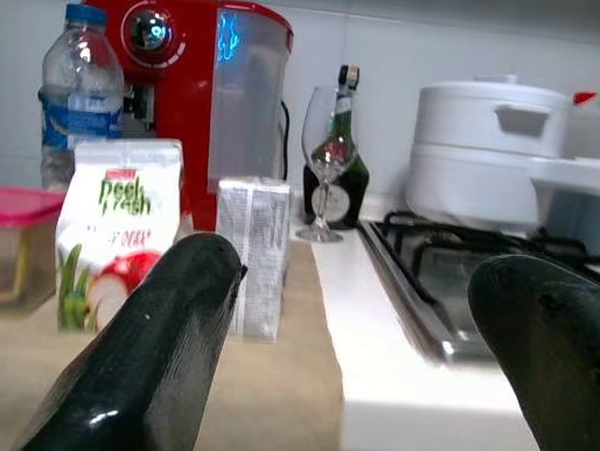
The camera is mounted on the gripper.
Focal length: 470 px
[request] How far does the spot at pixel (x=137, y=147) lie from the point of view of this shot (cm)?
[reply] 28.7 cm.
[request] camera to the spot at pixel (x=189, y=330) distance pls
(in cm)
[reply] 6.9 cm.
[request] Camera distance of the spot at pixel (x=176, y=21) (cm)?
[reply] 51.6 cm.
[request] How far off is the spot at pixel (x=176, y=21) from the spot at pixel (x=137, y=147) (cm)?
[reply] 28.8 cm.
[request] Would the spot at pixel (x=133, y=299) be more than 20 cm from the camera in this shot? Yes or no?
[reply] No.
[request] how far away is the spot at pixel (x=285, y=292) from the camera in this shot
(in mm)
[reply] 370 mm.
